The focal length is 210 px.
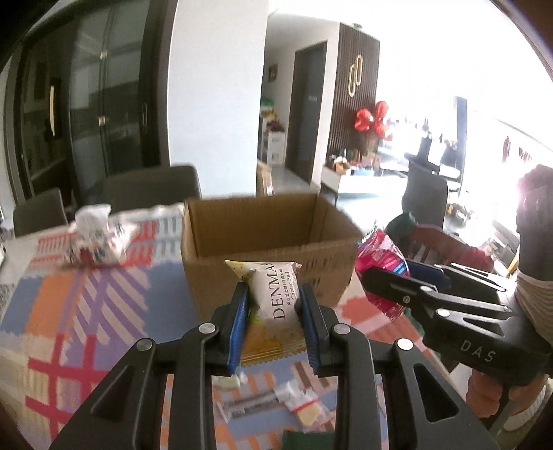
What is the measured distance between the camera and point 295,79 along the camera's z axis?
267.9 centimetres

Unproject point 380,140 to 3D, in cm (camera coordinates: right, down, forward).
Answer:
(136.7, -121.9, 229.9)

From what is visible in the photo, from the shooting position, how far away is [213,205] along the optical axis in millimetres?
322

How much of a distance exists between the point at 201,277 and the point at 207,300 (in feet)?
0.13

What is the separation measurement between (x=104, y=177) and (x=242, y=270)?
1625mm

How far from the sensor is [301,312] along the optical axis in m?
0.10

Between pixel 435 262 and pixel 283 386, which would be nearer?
pixel 283 386

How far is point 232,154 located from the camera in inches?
51.82

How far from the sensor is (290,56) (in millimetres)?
2609

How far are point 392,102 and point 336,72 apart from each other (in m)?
1.01

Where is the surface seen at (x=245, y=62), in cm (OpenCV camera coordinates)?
(-17.3, -106.9, 98.3)

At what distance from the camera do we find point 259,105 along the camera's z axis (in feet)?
3.90

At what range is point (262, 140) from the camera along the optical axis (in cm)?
356.1

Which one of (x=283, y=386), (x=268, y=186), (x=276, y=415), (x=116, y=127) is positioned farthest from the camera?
(x=268, y=186)

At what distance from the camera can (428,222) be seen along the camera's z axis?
1141 millimetres

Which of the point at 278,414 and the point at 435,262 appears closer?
the point at 278,414

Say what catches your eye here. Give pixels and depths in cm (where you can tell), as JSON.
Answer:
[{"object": "open cardboard box", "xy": [270, 222], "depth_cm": 37.1}, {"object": "pink packet", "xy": [380, 256], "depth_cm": 12.8}, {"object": "patterned tablecloth", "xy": [69, 312]}, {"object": "white floral bag", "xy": [100, 235], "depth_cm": 35.5}]

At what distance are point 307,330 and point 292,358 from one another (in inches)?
8.81
